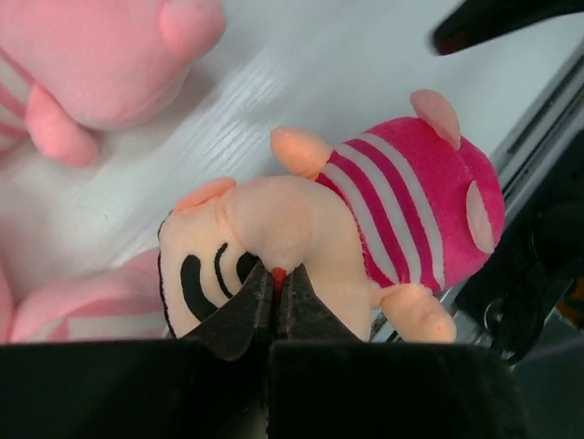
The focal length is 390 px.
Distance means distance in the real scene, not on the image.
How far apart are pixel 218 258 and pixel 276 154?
6.1cm

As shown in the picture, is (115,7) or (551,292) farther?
(551,292)

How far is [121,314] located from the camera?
201 mm

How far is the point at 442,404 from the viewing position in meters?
0.030

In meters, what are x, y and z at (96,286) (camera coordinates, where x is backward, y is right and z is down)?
(-0.208, -0.106, 0.036)

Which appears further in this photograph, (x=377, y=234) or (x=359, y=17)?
(x=359, y=17)

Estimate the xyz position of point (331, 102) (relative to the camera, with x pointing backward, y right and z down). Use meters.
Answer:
(-0.295, 0.030, -0.089)

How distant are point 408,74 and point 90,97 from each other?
0.751 ft

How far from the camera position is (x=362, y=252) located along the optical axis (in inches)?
6.22

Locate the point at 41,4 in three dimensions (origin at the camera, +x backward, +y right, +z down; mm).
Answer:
(-189, -122, -105)

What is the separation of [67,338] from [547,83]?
0.401m

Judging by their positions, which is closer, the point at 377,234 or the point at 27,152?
the point at 377,234

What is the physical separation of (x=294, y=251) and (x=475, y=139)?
24.8cm

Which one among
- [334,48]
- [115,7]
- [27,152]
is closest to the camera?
[115,7]

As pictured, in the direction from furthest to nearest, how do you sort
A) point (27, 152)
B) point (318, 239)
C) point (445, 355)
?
1. point (27, 152)
2. point (318, 239)
3. point (445, 355)

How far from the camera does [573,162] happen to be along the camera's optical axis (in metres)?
0.322

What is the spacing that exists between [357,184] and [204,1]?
136 millimetres

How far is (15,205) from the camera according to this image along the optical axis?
258mm

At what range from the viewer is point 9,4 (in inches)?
7.53

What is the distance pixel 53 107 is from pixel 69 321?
0.398ft

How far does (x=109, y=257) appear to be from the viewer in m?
0.266

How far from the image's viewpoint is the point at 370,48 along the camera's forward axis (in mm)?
301

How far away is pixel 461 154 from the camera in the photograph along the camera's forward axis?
15.9 cm
